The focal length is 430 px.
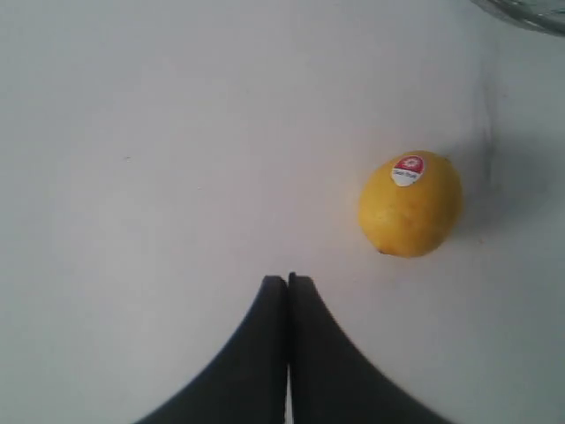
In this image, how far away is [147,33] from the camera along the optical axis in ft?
0.979

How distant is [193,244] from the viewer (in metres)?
0.283

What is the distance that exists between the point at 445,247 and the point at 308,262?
0.090 m

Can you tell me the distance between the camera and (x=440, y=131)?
29.4cm

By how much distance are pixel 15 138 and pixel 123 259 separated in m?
0.108

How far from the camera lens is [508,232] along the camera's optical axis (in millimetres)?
288

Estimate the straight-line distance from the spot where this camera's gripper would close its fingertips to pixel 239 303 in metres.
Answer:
0.167

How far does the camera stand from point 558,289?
0.285 meters

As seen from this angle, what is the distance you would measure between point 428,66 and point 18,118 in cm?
27.7

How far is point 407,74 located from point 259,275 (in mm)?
168

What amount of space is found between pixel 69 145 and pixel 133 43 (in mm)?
81

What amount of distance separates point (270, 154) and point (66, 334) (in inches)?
6.77

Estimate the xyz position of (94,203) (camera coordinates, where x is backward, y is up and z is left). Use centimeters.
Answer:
(-28.5, -0.7, 12.2)

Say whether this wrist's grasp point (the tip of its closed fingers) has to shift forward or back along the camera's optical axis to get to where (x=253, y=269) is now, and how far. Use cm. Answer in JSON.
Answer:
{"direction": "forward", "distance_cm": 16.2}

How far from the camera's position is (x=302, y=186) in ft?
0.947

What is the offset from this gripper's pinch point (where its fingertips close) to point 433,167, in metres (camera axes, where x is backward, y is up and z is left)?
(-0.122, 0.046, -0.083)

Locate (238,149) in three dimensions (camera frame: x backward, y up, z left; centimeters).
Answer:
(-29.1, 2.8, 2.8)

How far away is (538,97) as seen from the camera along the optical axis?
299mm

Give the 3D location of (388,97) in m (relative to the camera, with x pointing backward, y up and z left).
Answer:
(-0.296, 0.064, -0.073)

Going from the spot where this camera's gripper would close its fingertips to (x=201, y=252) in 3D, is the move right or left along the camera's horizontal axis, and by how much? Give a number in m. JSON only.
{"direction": "left", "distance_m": 0.053}

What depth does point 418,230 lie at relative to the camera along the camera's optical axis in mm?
235

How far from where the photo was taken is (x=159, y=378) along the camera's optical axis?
27.3 cm
